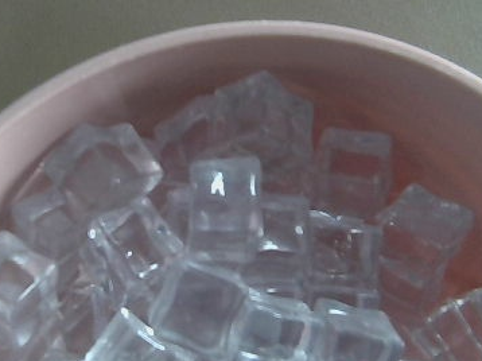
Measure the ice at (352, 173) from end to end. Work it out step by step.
True size ≈ 2.6 cm
Endpoints: (348, 215), (357, 130)
Size in pixels = sqrt((357 - 348)^2 + (215 - 130)^2) = 85 px
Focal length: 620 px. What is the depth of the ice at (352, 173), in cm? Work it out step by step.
Depth = focal length * true size / size in pixels = 620 * 2.6 / 85 = 19.0 cm
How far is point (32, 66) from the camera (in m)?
0.24
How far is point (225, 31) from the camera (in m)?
0.14
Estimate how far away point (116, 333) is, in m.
0.18
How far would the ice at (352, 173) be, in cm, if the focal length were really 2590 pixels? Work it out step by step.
Depth = focal length * true size / size in pixels = 2590 * 2.6 / 85 = 79.2 cm
